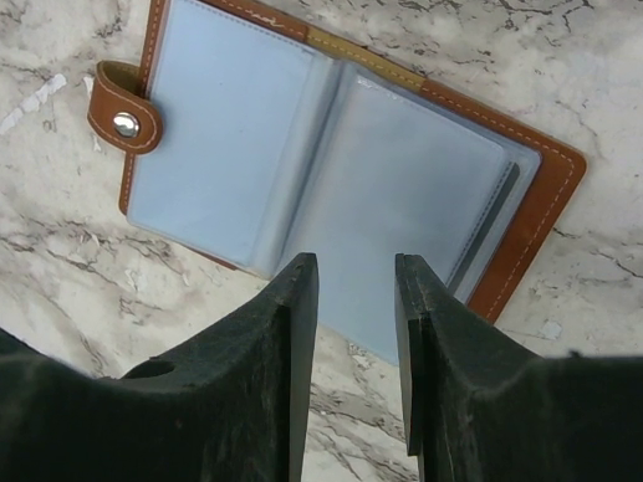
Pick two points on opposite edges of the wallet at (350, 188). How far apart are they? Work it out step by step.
Physical size: about 17.1 cm
Endpoints: (98, 63), (523, 275)
Size in pixels = sqrt((523 - 98)^2 + (275 - 63)^2) = 475 px
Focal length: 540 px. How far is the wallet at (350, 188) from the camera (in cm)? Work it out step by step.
Distance = focal length * physical size / size in pixels = 540 * 17.1 / 475 = 19.4 cm
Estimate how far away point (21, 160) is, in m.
0.27
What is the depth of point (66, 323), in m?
0.30
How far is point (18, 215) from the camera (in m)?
0.28
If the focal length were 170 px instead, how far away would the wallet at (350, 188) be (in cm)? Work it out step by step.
Distance = focal length * physical size / size in pixels = 170 * 17.1 / 475 = 6.1 cm
